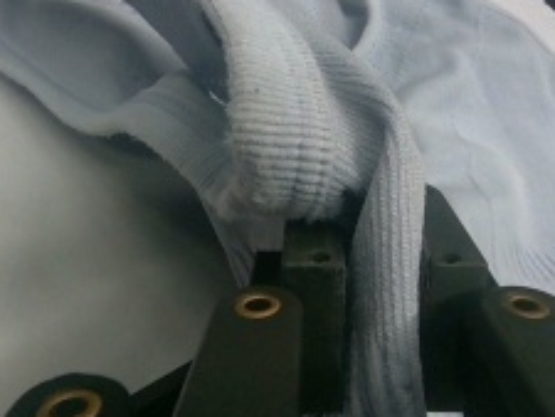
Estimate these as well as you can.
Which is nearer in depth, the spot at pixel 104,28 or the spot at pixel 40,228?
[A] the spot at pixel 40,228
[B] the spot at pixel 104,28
A

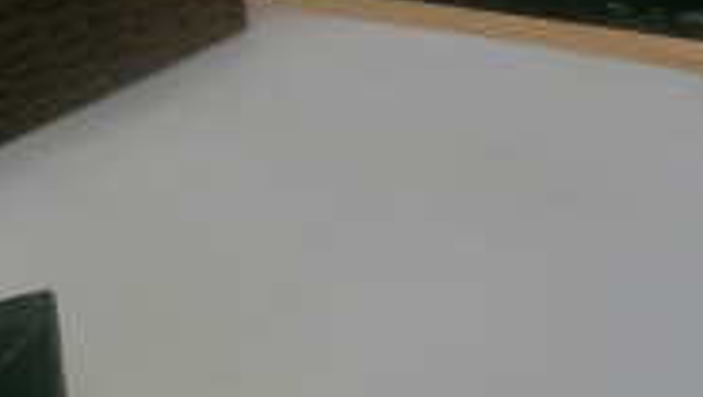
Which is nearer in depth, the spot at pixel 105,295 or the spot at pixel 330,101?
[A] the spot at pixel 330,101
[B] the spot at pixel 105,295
B

